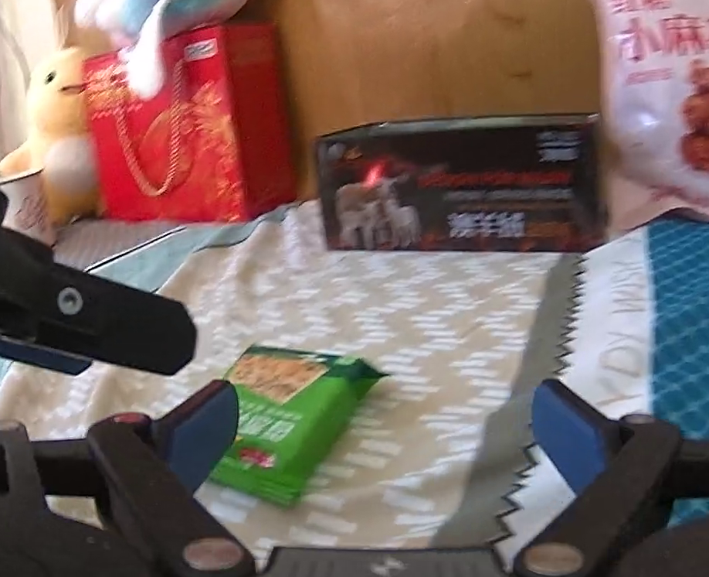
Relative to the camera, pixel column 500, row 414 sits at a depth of 202 millimeters.
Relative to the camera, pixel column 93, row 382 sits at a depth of 278 millimeters.
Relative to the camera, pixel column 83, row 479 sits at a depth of 83 millimeters.
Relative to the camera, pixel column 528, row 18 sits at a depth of 464 millimeters.
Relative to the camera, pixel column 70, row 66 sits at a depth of 584 millimeters.
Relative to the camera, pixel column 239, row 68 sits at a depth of 526 millimeters.
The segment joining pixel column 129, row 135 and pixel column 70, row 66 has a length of 130 millimeters.
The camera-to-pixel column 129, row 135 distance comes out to 578 millimeters.
